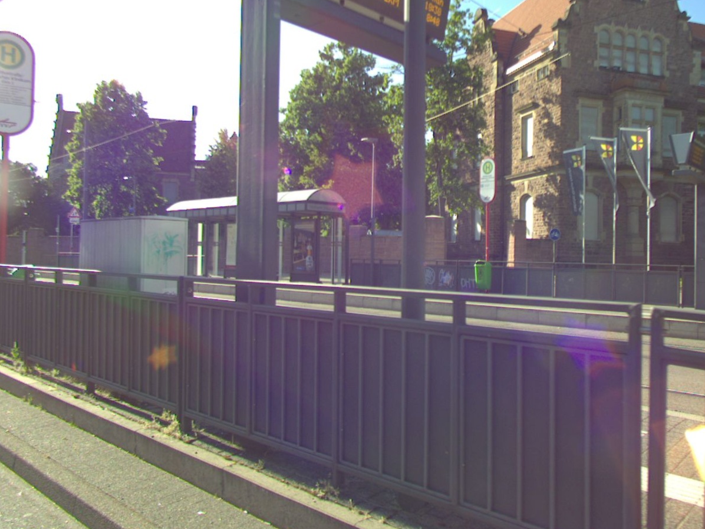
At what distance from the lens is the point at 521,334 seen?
10716 millimetres

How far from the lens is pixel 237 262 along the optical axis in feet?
11.6

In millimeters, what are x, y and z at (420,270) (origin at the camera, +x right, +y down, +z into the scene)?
(306, 28, 2602)

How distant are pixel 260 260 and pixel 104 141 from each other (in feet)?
169

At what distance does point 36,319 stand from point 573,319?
923 cm

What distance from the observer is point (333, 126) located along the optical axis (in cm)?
5035

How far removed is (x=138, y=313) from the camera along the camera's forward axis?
14436 millimetres

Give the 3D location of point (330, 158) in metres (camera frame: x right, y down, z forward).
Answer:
(-1.88, -9.06, 51.76)

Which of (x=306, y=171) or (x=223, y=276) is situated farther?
(x=306, y=171)

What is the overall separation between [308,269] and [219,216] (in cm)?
376

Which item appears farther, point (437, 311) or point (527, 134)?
point (527, 134)

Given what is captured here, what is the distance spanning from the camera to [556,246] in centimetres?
3134

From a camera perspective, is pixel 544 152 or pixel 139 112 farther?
pixel 139 112

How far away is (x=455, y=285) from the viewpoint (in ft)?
52.7

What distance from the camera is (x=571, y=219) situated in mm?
31240

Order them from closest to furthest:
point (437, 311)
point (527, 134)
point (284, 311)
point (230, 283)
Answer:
point (230, 283), point (437, 311), point (284, 311), point (527, 134)

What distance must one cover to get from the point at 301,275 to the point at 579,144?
1905 cm

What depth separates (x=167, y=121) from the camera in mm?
80194

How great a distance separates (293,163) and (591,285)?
128ft

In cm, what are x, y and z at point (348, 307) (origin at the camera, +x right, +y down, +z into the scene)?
(-8, 110, 1579)

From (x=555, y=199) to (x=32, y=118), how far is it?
28.5 metres

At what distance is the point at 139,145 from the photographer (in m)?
51.5

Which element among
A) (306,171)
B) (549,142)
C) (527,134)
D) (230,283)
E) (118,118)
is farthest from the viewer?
(118,118)
